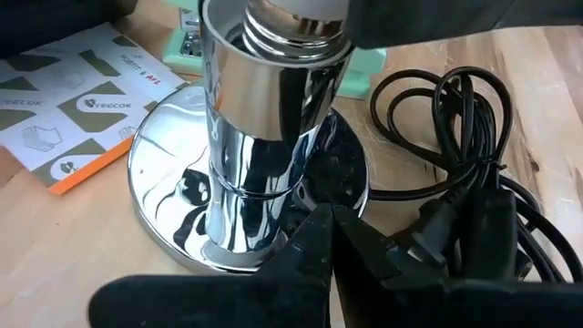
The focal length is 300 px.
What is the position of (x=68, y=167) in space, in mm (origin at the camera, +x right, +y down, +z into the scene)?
(-86, 0, 111)

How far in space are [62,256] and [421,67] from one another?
0.715ft

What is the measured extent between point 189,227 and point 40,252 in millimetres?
50

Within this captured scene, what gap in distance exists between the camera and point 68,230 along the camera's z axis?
104 millimetres

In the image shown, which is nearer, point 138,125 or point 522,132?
point 138,125

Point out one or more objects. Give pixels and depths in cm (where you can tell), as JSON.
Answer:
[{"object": "coiled black power cord", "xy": [474, 182]}, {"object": "chrome lamp stem", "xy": [260, 137], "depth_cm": 6.8}]

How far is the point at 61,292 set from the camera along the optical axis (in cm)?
9.4

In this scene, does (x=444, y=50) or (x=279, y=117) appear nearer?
(x=279, y=117)

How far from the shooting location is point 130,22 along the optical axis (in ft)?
0.538

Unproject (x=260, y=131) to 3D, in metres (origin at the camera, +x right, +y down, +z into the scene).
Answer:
(-0.008, -0.008, 0.067)

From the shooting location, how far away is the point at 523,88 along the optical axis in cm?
21.3

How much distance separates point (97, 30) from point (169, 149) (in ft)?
0.293

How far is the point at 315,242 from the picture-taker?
73mm

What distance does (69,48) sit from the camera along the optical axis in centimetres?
14.2

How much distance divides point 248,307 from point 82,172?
110mm

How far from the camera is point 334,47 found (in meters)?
0.056

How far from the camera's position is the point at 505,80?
8.42 inches
